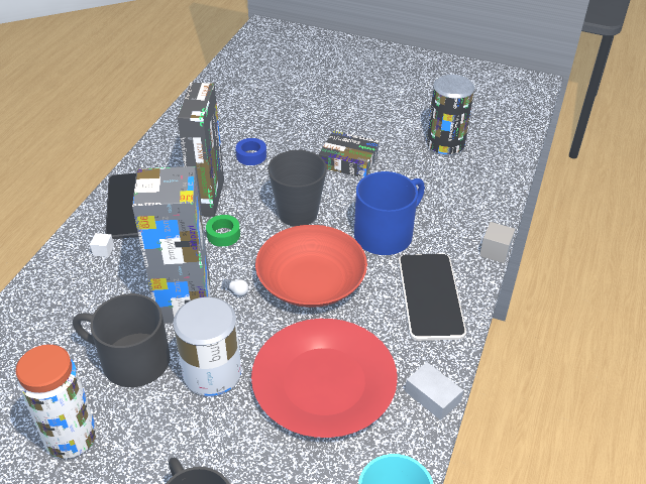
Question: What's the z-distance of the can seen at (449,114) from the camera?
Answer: Its depth is about 127.7cm.

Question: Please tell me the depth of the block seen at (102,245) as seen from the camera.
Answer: Looks like 114.2cm.

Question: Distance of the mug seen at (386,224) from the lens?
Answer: Depth: 112.3cm.

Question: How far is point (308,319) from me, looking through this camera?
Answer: 107.7cm.

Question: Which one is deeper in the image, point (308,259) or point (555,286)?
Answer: Point (555,286).

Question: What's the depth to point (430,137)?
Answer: Approximately 133.2cm.

